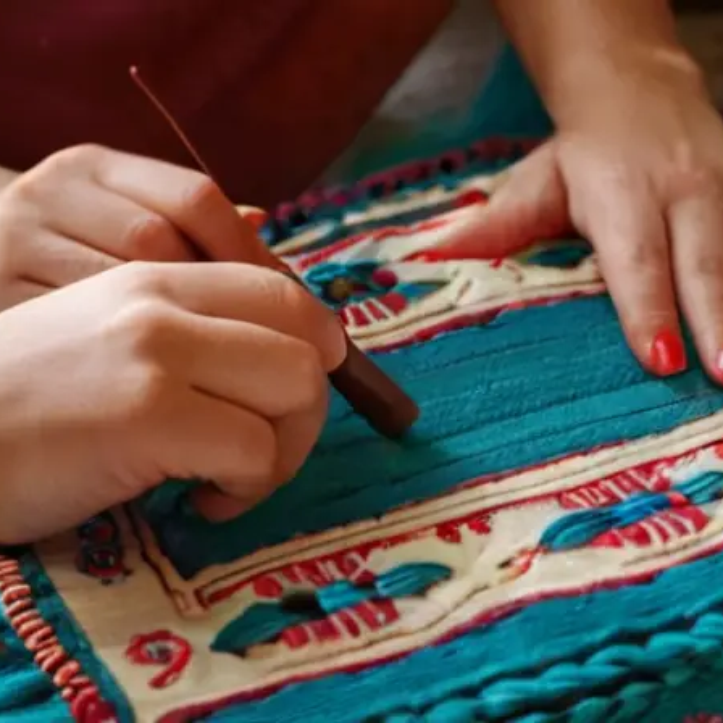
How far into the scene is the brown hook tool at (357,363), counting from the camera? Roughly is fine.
Approximately 78cm.

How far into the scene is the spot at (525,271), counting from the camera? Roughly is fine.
Approximately 87cm.

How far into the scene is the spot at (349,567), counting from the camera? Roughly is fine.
Approximately 73cm.

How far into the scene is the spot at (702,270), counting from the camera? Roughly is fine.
Approximately 84cm.

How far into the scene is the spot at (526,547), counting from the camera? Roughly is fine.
Approximately 73cm.

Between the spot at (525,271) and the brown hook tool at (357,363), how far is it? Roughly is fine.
About 13cm apart.

